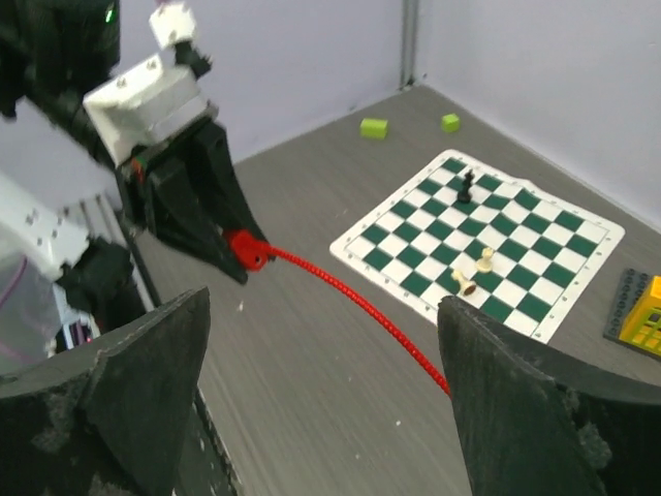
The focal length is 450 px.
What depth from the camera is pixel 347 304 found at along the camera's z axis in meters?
0.651

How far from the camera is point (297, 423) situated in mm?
545

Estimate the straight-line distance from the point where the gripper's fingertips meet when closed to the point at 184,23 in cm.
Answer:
18.3

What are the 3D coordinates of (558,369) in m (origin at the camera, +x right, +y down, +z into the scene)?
(0.042, 0.022, 0.081)

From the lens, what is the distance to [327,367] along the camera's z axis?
23.19 inches

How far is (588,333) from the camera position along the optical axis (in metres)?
0.587

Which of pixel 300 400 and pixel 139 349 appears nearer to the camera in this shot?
pixel 139 349

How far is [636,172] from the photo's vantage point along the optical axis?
700 millimetres

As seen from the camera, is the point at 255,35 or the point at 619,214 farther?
the point at 255,35

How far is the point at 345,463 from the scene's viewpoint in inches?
20.07

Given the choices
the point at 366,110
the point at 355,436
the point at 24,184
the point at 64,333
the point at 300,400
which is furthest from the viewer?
the point at 366,110

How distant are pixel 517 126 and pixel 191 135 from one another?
29.58 inches

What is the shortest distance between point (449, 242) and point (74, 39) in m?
0.572

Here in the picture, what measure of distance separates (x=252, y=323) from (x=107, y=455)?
1.881 ft

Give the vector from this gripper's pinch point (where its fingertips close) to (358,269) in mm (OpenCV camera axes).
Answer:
(47, 15, 540)

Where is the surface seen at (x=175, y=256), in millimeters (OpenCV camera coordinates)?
(-259, 15, 741)

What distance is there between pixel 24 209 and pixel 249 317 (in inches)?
12.23

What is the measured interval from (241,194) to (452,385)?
243 mm

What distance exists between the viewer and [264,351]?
2.009ft

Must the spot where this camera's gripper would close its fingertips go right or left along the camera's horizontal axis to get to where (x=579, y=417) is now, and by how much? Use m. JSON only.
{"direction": "right", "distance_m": 0.039}

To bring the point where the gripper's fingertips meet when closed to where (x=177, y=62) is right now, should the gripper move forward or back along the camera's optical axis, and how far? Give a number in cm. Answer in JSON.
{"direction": "forward", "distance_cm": 8.9}

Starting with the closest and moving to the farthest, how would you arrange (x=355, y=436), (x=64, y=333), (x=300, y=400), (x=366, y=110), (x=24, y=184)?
(x=355, y=436), (x=300, y=400), (x=64, y=333), (x=24, y=184), (x=366, y=110)

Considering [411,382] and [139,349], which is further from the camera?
[411,382]

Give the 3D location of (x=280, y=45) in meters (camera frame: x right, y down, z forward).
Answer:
(-0.098, -0.393, 0.867)

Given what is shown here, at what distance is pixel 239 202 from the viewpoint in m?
0.333

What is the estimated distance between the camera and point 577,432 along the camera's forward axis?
63mm

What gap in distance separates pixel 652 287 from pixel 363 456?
381 millimetres
